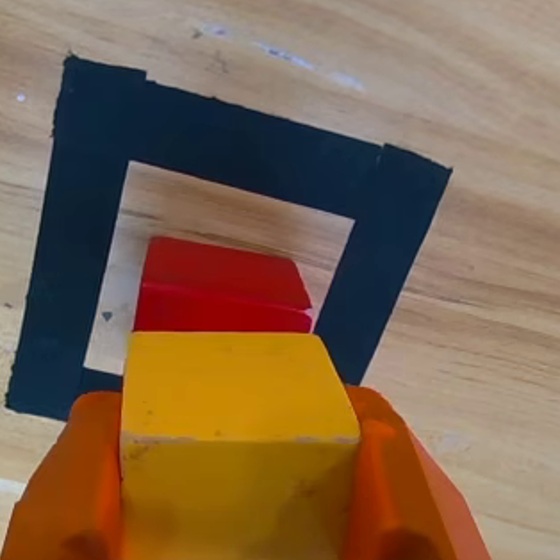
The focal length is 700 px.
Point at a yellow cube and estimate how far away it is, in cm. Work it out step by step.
Location: (238, 420)
Edges: (122, 458), (354, 458)
Apparent span = 354 − 122 = 232 px
True span ≈ 4.0 cm
Depth = focal length × true span / apparent span = 700 × 4.0 / 232 = 12.1 cm
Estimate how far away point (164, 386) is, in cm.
13.0
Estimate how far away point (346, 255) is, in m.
0.193
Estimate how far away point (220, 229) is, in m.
0.190
